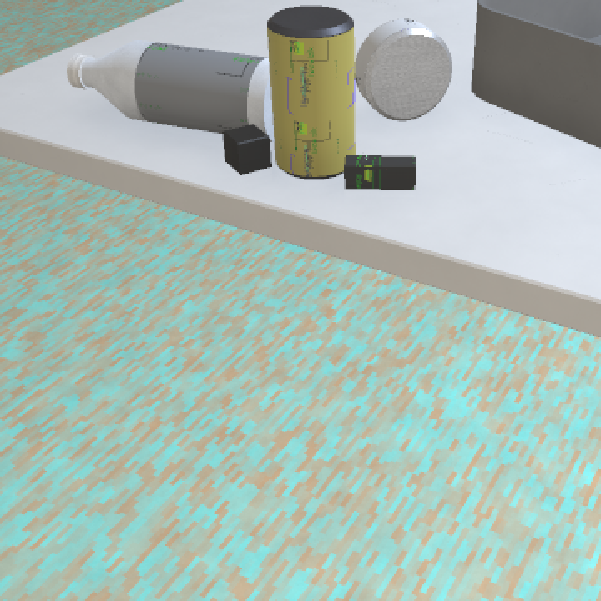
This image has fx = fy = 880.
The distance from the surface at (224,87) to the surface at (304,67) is 4.1 inches.
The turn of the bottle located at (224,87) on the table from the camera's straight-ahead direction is 65°.
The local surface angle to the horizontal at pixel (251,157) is 90°.
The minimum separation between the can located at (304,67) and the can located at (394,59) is 2.0 inches.
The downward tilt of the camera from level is 35°.
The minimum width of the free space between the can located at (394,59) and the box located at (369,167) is 3.9 inches.
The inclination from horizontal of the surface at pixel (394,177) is 90°.
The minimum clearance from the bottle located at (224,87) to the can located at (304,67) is 0.5 inches.
